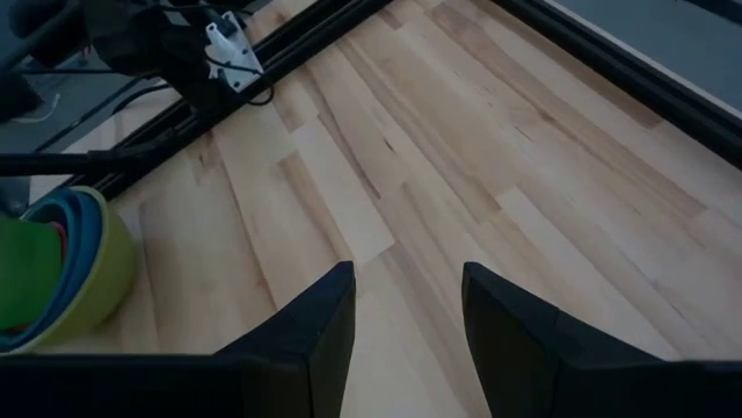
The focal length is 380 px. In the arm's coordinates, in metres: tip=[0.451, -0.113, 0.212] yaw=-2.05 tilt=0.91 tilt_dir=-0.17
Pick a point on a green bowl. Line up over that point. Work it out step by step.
Green bowl: at (107, 286)
Spot straight below the gripper: (490, 360)
Gap right in the picture ≈ -0.379 m
Gap up in the picture ≈ 0.080 m
Picture right, in the arm's axes = (cos(yaw), sin(yaw)) = (cos(-2.05), sin(-2.05)) = (-0.461, -0.887)
Picture up, in the arm's axes = (-sin(yaw), cos(yaw)) = (0.887, -0.461)
Move = gap right × picture right + gap up × picture up = -0.379 × (-0.461, -0.887) + 0.080 × (0.887, -0.461) = (0.246, 0.299) m
New position = tip + move = (0.451, -0.113) + (0.246, 0.299) = (0.697, 0.186) m
Length of the move = √(0.246² + 0.299²) = 0.387 m
Lined up to begin with (within 0.02 m)? 0.387 ≥ 0.02, so no
